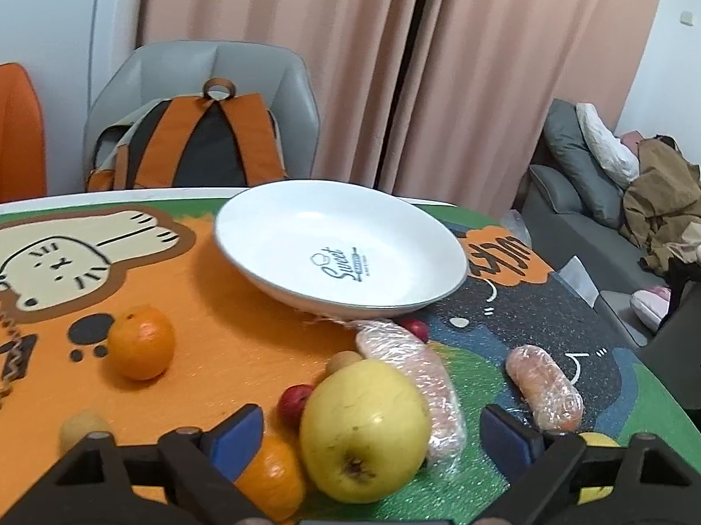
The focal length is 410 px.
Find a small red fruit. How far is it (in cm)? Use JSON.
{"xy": [288, 406], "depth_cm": 20.5}
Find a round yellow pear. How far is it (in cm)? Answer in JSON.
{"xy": [364, 433], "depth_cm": 15.3}
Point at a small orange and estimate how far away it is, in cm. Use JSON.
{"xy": [142, 335], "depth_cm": 19.6}
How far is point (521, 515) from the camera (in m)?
0.063
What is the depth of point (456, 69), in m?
1.399
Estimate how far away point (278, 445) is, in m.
0.163
